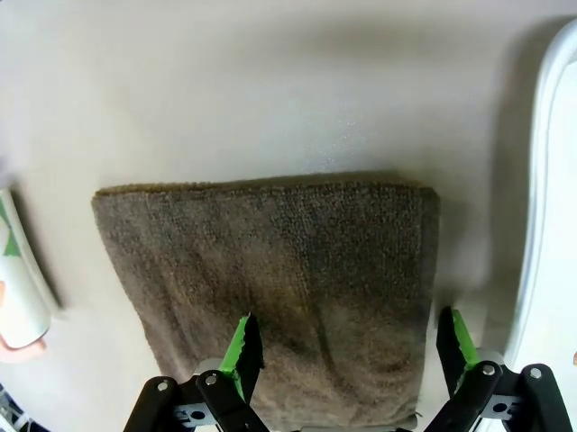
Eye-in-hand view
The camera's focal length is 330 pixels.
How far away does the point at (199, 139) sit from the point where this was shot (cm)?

Roughly 12.9 cm from the viewpoint.

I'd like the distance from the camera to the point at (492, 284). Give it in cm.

12.2 cm, roughly.

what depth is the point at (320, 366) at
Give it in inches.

Estimated at 6.0 in.

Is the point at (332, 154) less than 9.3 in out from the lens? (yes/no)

yes

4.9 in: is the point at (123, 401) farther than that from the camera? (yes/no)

yes

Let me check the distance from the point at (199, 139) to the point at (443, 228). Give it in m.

0.104 m or so.

